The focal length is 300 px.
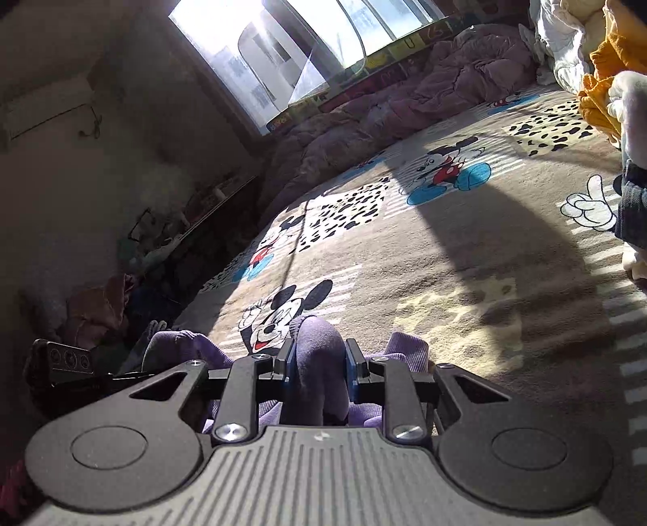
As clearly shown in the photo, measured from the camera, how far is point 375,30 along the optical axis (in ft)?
3.689

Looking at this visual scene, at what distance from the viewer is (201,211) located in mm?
1956

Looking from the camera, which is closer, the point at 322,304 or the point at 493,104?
the point at 322,304

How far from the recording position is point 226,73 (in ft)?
5.046

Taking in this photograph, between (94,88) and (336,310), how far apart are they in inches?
105.85

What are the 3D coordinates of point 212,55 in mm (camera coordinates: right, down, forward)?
(-695, -1394, 1477)

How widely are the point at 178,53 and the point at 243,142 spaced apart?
0.842 meters

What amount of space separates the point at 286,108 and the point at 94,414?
1.761 metres

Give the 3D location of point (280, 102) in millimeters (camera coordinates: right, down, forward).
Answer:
(-238, -1001, 1569)

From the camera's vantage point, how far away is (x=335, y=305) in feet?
1.374

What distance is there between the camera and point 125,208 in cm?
171.3

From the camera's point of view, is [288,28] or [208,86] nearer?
[288,28]

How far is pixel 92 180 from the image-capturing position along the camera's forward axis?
5.074 ft

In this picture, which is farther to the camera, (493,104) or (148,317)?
(148,317)

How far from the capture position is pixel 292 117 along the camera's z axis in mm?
1537

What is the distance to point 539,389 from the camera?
0.529 ft

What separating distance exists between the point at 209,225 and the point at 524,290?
186.6 cm
